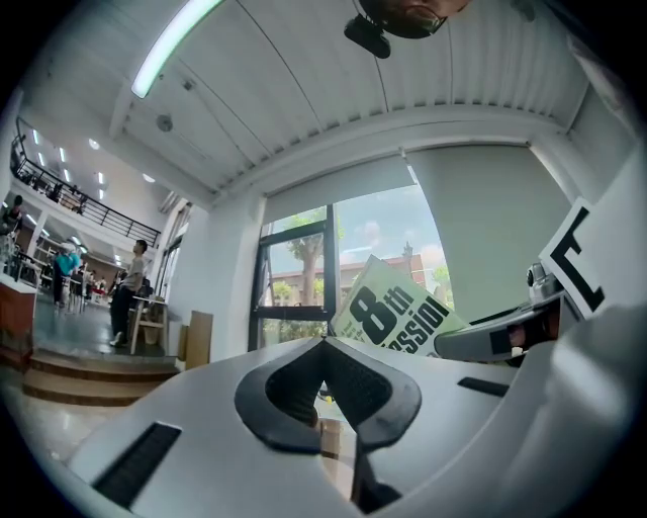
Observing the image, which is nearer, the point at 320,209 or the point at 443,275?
the point at 443,275

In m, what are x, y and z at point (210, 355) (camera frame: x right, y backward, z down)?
(-1.191, -1.265, 1.031)

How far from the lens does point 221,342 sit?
124.0 centimetres

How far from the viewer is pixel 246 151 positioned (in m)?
1.579

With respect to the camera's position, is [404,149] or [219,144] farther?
[219,144]

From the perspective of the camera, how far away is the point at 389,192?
1306 mm

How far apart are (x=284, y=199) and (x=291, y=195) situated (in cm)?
10.6

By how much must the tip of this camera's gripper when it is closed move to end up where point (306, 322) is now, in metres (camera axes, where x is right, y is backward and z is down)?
(-0.145, -1.234, 0.522)

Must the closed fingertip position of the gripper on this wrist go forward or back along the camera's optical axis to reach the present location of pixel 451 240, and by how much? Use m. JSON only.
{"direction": "forward", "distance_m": 0.777}

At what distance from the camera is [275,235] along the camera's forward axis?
1749 mm

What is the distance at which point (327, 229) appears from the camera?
142.6cm

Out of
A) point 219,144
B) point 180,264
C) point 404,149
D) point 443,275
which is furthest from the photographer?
point 180,264

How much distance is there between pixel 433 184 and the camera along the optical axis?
104.9 cm

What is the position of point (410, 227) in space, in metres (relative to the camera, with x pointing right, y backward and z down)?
(0.740, -1.147, -0.272)

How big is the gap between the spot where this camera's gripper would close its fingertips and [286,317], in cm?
136.9

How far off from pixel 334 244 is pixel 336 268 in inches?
8.71

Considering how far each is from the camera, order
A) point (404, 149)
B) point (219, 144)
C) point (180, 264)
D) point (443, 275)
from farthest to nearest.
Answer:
point (180, 264)
point (219, 144)
point (404, 149)
point (443, 275)

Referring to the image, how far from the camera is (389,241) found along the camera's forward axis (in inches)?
47.42

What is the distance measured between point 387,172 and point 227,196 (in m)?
2.240

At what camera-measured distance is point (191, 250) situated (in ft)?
7.191

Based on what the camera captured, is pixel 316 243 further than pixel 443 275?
Yes

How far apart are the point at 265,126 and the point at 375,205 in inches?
58.43

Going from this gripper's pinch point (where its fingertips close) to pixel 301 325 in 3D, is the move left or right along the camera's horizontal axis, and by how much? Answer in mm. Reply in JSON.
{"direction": "left", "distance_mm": 196}

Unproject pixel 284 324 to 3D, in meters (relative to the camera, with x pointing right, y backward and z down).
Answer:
(-0.376, -1.455, 0.653)

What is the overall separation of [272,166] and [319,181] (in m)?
0.634

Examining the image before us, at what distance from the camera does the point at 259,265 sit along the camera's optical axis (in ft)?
5.562

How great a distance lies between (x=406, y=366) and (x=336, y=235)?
1361 mm
